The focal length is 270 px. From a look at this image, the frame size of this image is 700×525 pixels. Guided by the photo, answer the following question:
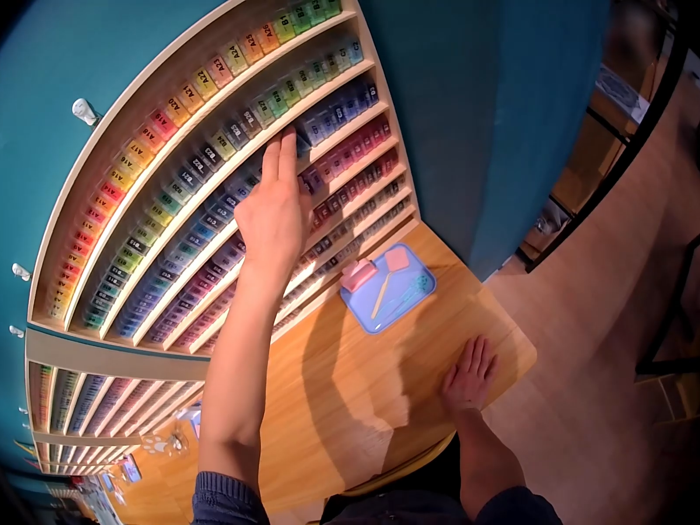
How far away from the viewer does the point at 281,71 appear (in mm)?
228

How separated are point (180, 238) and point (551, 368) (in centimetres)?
155.6

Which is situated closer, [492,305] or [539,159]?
[539,159]

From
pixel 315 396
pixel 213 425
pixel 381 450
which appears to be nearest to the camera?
pixel 213 425

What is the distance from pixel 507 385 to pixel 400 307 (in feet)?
0.998

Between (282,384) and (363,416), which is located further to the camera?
(282,384)

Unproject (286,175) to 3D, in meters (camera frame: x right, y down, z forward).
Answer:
(-0.067, -0.091, 0.268)

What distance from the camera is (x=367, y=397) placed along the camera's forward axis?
21.84 inches

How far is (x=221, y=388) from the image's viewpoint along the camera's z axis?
9.66 inches

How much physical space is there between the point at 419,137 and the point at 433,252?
30.3 centimetres

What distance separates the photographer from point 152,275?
306 mm

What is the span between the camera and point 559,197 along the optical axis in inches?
26.65

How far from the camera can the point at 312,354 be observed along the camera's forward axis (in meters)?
0.633

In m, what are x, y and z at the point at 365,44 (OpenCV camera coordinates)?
(0.017, -0.250, 0.233)

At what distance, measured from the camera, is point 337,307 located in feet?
2.112

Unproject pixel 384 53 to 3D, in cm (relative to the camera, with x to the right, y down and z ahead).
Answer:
(4.1, -24.8, 24.7)

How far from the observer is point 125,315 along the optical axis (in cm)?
32.1

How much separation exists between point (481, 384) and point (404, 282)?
29.1 cm

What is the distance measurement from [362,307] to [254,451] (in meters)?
0.415

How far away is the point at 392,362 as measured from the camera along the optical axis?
0.561 m

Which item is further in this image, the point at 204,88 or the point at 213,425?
the point at 213,425

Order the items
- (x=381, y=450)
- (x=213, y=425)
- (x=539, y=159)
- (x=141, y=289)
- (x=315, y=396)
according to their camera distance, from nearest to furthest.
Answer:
(x=213, y=425), (x=141, y=289), (x=539, y=159), (x=381, y=450), (x=315, y=396)

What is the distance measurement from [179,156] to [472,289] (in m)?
0.591
